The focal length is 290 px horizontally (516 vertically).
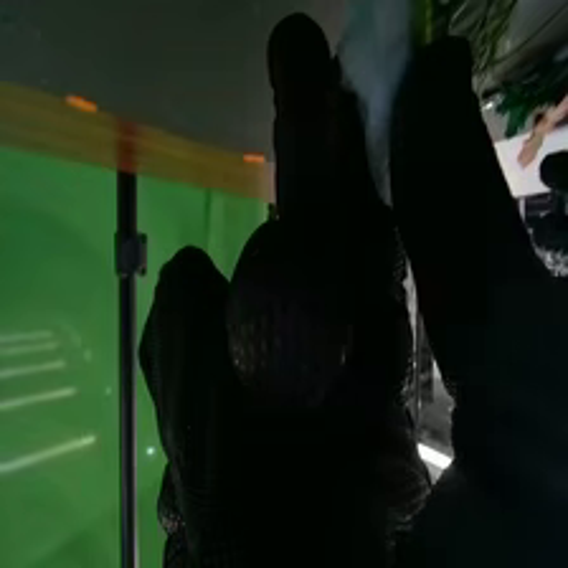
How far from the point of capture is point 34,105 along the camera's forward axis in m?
0.192

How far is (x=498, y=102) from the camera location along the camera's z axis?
0.191 m
